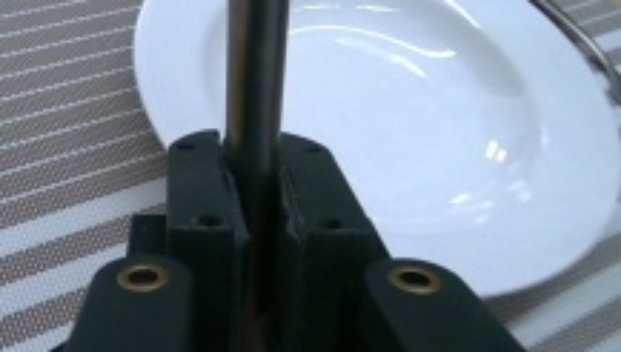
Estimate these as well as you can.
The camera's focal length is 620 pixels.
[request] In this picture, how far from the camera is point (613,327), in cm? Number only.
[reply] 27.4
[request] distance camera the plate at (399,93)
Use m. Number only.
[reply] 0.311
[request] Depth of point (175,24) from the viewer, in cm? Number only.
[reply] 26.0
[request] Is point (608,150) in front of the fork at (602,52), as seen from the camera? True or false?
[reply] True.
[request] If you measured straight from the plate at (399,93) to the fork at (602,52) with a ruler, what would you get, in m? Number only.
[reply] 0.140
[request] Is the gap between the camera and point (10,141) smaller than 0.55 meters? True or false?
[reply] True.
